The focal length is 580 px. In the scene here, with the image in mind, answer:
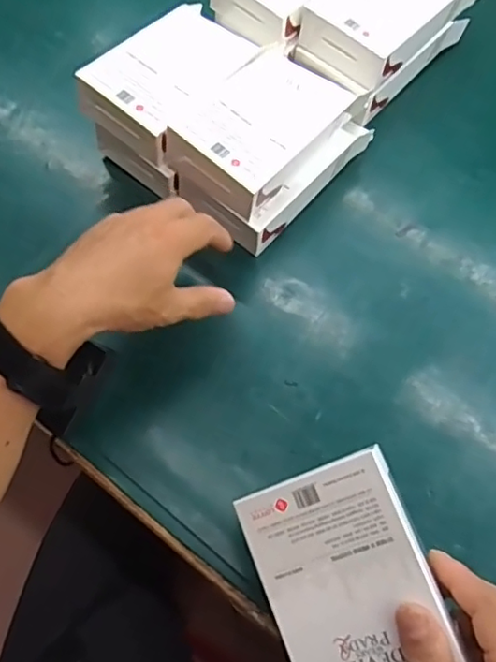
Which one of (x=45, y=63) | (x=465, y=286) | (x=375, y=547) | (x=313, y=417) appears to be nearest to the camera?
(x=375, y=547)

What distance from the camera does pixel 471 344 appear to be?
49.7 centimetres

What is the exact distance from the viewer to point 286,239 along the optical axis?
0.539m

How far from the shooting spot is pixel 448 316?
0.508 m

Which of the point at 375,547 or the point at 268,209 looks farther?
the point at 268,209

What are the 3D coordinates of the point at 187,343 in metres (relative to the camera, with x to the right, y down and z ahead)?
(-0.050, 0.010, 0.477)

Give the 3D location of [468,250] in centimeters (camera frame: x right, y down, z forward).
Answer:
(20.0, -7.3, 53.9)

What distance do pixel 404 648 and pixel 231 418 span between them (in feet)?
0.672

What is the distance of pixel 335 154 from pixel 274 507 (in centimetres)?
32.0

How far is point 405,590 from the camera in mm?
333

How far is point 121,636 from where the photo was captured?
0.549 meters

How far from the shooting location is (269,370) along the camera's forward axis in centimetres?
48.0

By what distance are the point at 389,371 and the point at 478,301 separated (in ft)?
0.359

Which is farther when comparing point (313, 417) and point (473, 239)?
point (473, 239)

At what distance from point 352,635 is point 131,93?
441mm

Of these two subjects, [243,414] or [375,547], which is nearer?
[375,547]

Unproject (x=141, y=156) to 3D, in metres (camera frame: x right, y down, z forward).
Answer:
(-0.094, -0.153, 0.521)

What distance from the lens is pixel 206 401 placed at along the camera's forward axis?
46.5 centimetres

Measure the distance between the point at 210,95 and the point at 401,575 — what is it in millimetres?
403

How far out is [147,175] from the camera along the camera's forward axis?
0.541m

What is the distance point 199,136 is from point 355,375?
23.1cm

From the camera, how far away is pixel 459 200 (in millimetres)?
565

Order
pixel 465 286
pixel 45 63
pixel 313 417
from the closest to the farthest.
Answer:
pixel 313 417
pixel 465 286
pixel 45 63
